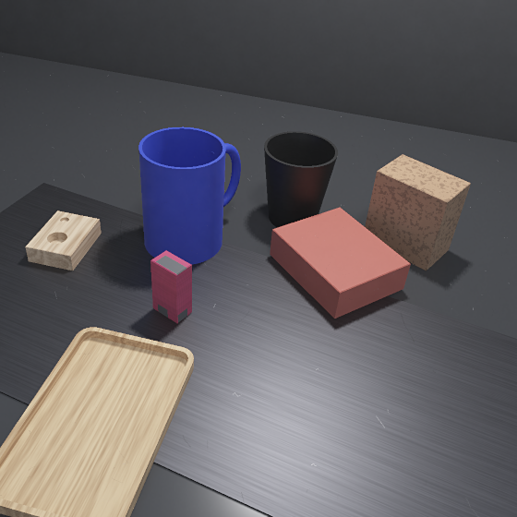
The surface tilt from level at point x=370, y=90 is 90 degrees.
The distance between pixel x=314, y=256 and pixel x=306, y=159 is 149 mm.
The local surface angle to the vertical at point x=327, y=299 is 0 degrees.
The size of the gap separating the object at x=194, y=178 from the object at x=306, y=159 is 27 mm.
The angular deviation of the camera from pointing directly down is 52 degrees.
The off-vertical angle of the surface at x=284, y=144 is 8 degrees.
